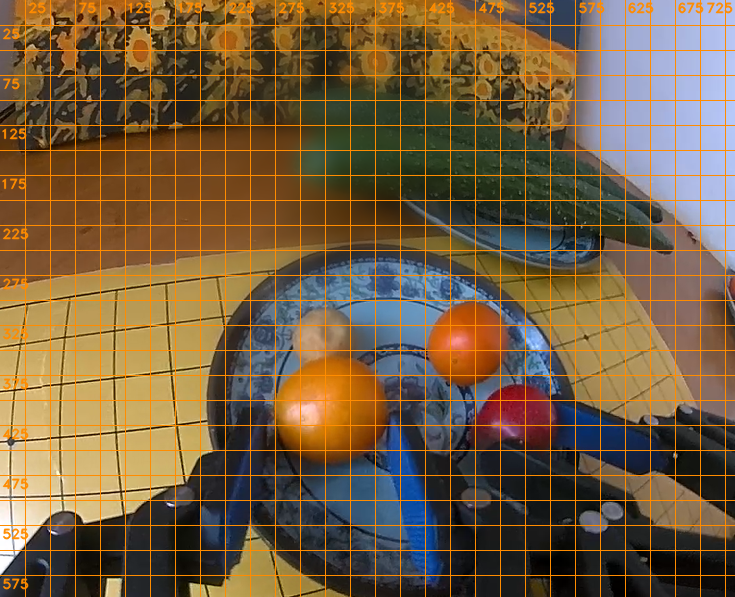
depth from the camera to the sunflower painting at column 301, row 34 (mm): 242
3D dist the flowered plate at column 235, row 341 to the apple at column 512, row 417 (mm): 102
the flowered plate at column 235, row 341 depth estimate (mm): 138
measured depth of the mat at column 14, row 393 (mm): 111
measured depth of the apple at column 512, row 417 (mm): 128
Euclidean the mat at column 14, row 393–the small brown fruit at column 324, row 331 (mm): 131
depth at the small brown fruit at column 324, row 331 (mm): 138
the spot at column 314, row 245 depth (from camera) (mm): 202
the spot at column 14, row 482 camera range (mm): 91
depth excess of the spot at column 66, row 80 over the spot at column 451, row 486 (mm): 109
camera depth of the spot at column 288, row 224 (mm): 212
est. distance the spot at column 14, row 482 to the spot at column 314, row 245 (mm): 176
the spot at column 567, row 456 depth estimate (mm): 140
